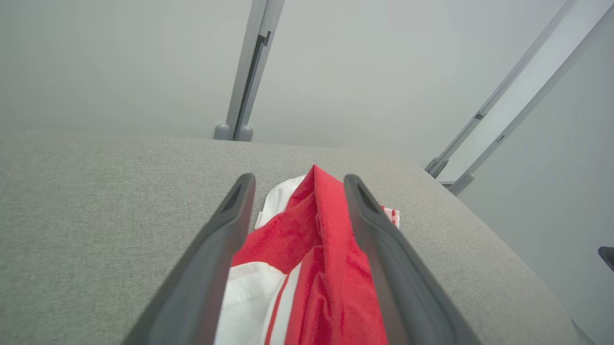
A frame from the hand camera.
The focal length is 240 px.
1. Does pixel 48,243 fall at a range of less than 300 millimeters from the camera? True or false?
true
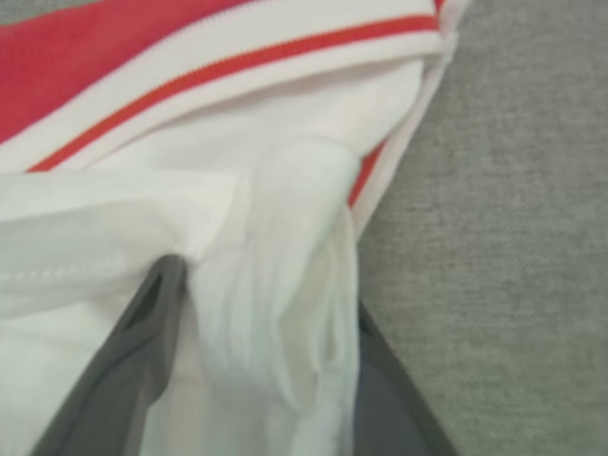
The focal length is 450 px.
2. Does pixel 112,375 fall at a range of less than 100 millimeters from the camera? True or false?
true
